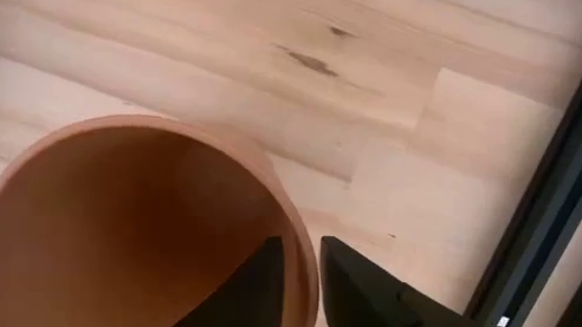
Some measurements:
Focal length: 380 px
Which is the more distant of pixel (1,306) and pixel (465,136)? pixel (465,136)
What depth does the camera see pixel (351,28) at (m)? Digits only. 0.197
Report the depth value at pixel (530,197). (in m) Digits only. 0.205
Using depth, how far is pixel (530,197) from pixel (362,224) (m)? Digits only. 0.088
